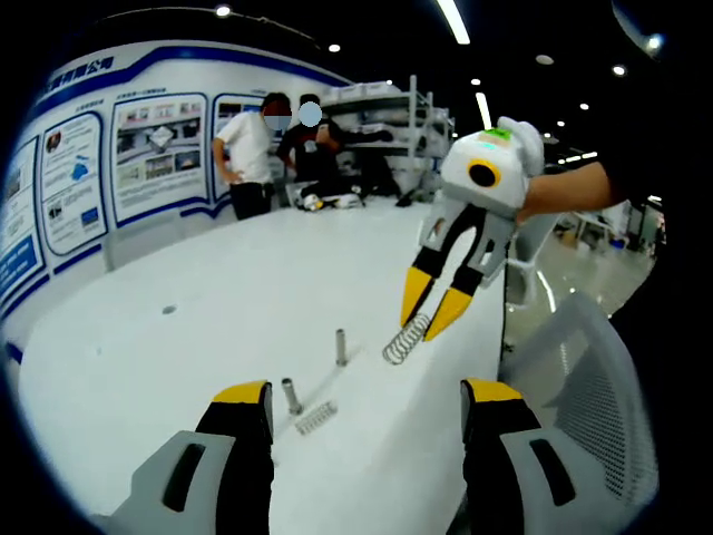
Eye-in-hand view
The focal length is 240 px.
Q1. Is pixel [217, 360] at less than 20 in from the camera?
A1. Yes.

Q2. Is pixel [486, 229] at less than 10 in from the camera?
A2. Yes.

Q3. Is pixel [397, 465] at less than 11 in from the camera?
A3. Yes.

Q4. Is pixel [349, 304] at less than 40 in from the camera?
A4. Yes.

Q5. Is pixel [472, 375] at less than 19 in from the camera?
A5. Yes.

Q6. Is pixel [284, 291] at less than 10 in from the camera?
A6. No.

